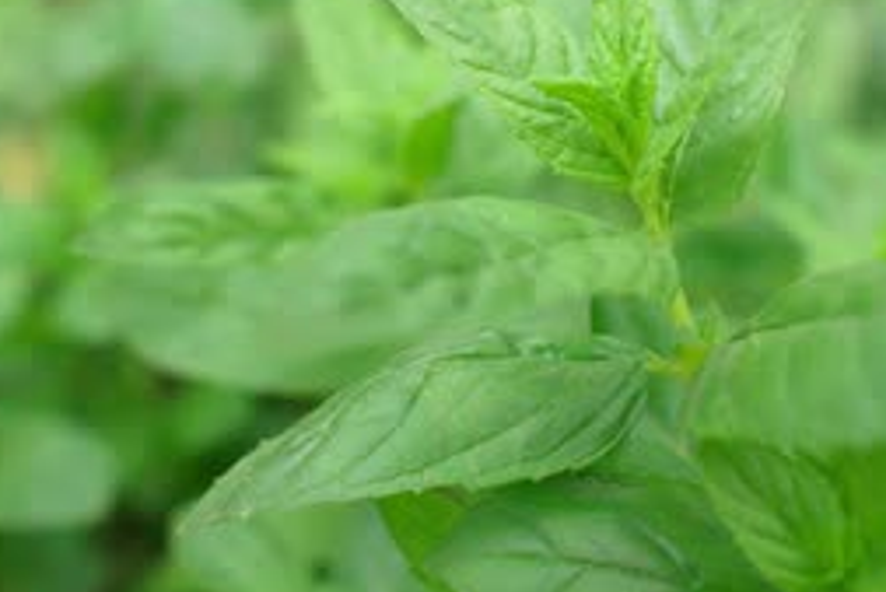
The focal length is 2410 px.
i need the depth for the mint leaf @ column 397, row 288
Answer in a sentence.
The estimated depth of the mint leaf @ column 397, row 288 from the camera is 0.204m.
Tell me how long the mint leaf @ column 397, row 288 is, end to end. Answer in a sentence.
In the real world, the longest dimension of the mint leaf @ column 397, row 288 is about 0.045m.
